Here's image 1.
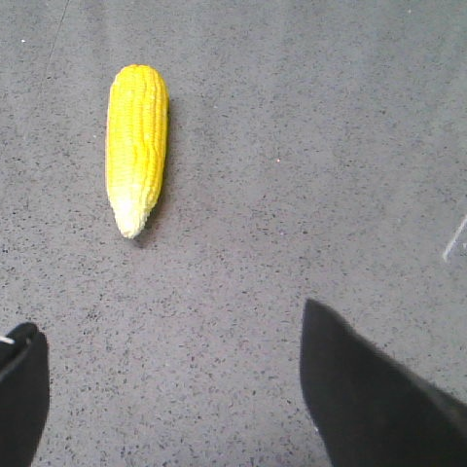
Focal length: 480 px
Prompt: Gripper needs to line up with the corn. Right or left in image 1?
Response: left

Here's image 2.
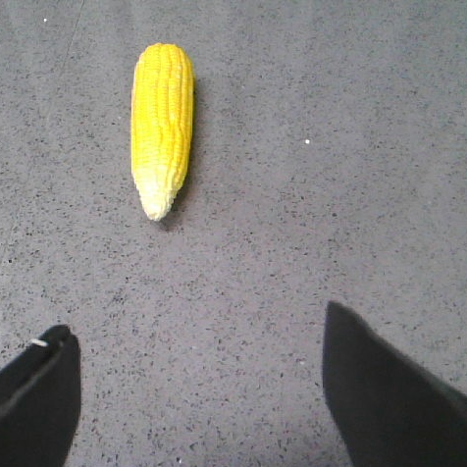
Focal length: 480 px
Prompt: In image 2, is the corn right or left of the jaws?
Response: left

